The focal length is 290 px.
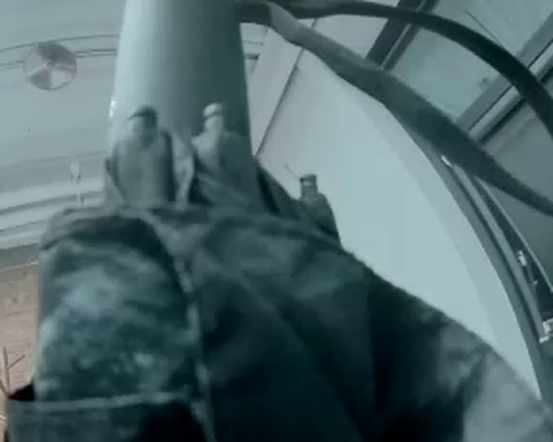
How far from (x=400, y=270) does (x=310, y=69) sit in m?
1.116

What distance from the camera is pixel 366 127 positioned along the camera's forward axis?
4.411ft

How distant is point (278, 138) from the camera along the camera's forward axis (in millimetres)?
1923

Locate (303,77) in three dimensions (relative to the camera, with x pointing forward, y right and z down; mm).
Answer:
(1663, 165, -791)

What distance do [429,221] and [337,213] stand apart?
1.613 ft

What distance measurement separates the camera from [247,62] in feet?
5.904

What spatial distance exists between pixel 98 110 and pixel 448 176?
1801mm

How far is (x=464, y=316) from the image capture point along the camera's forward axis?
0.954 m

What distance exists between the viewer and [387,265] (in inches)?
49.30

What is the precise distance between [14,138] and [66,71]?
0.845 metres

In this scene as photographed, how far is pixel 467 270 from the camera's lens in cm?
96.2

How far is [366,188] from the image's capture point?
1359 millimetres

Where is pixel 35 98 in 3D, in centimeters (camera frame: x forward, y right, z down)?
(126.7, -121.7, -77.3)

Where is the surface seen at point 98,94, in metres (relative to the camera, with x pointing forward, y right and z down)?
(1.471, -0.935, -0.778)

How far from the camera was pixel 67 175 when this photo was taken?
5.512 ft

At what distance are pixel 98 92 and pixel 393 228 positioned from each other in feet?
5.375

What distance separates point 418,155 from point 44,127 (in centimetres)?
191.6

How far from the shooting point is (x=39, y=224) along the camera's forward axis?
4.636ft
